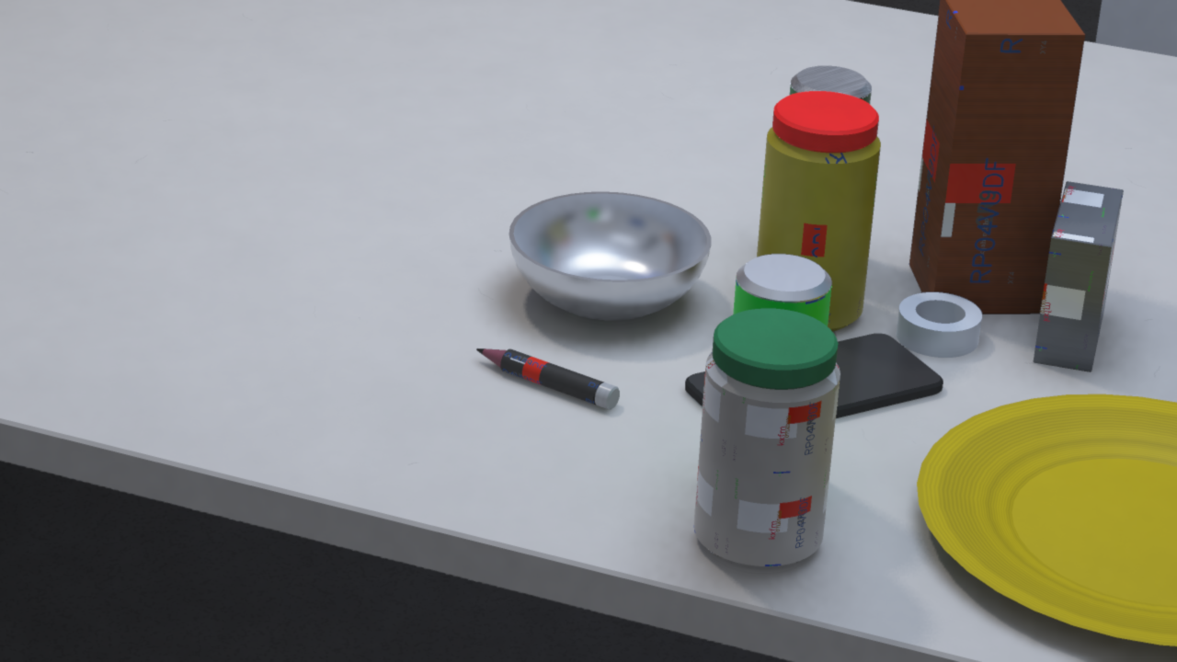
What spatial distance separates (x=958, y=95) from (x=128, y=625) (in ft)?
3.620

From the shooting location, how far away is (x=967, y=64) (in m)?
1.535

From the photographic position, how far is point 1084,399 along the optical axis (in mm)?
1499

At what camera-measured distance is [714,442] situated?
1.323m

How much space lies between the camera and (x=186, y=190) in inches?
68.34

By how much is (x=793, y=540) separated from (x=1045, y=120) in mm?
374

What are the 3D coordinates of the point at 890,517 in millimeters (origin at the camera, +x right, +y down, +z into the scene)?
(171, 106, 1403)

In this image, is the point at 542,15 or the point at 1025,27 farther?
the point at 542,15

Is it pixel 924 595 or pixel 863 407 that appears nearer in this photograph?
pixel 924 595

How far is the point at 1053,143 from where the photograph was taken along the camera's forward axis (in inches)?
61.70

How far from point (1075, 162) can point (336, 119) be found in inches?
21.77

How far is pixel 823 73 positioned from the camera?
162.5 cm

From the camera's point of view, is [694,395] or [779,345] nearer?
[779,345]

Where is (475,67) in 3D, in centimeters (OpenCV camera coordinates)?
(-8.9, -20.8, 195.4)

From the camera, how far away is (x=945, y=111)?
1.578 metres

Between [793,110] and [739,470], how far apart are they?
31.4 centimetres

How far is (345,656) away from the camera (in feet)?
7.515
